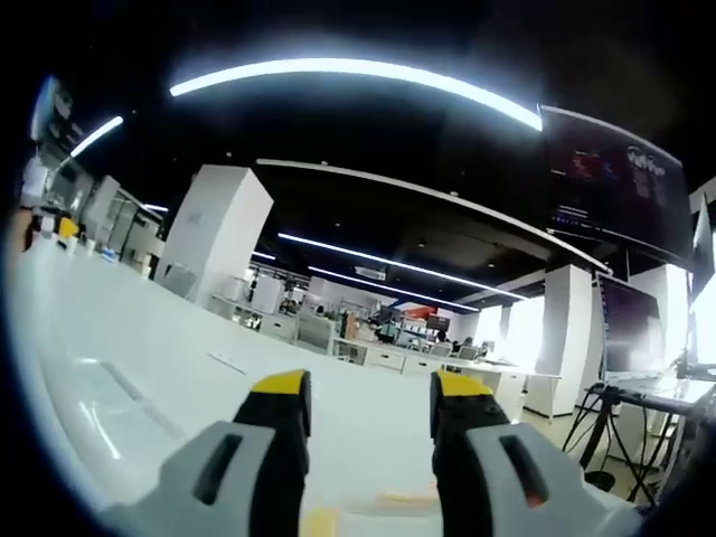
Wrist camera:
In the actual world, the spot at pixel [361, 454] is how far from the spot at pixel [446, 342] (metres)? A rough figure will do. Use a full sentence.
Taking depth into account, the spot at pixel [361, 454] and the spot at pixel [446, 342] are 4.58 m apart.
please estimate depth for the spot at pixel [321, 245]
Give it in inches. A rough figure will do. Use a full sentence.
The spot at pixel [321, 245] is at a depth of 199 in.
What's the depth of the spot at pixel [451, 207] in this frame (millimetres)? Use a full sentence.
In this image, the depth of the spot at pixel [451, 207] is roughly 3029 mm.
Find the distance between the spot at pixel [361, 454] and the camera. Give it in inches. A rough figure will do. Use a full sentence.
The spot at pixel [361, 454] is at a depth of 10 in.
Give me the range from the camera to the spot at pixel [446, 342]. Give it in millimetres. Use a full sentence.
The spot at pixel [446, 342] has a depth from the camera of 4412 mm.
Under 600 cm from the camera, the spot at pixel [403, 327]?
yep
